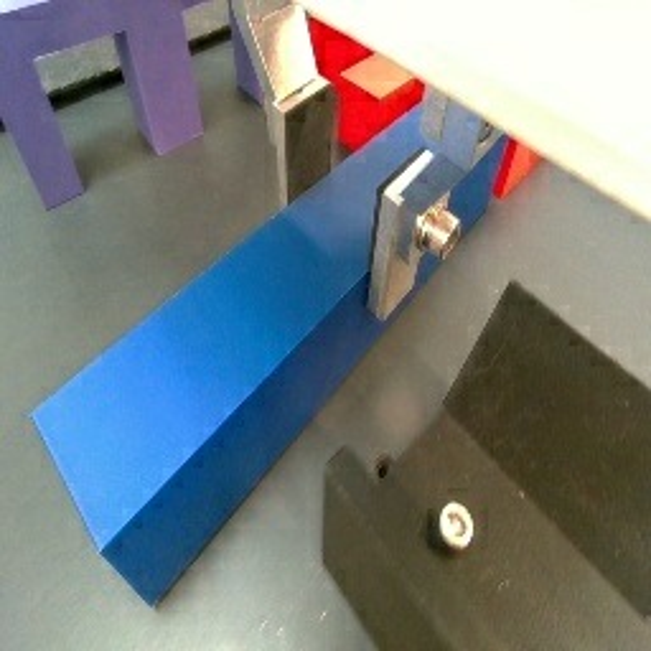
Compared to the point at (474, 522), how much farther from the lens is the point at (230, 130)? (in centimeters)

12.7

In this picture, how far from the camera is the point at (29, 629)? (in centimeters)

11.1

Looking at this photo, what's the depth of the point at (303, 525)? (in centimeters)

12.6

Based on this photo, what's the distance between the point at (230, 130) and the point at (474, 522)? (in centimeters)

21.2

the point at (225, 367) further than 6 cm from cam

yep

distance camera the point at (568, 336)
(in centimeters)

11.9

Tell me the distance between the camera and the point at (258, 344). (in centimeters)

12.7

